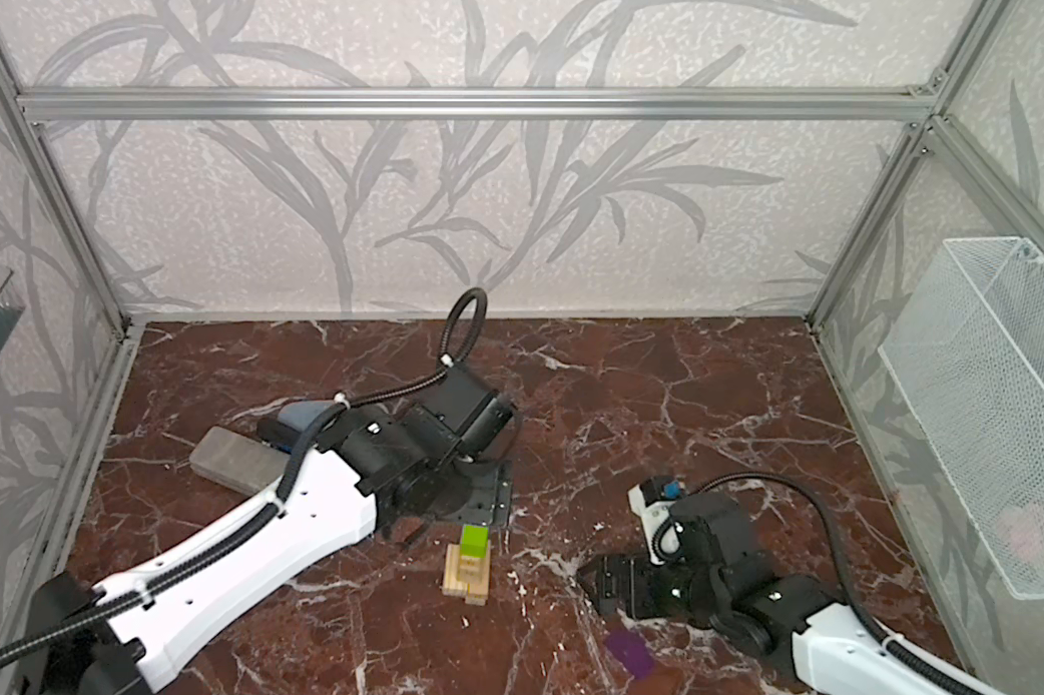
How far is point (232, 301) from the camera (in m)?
1.26
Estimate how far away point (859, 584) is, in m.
0.94
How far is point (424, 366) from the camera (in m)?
1.18
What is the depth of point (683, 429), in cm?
110.0
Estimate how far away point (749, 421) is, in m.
1.11
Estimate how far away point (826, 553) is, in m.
0.97
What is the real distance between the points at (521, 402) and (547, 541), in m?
0.24
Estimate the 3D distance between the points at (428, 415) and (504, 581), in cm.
42.4
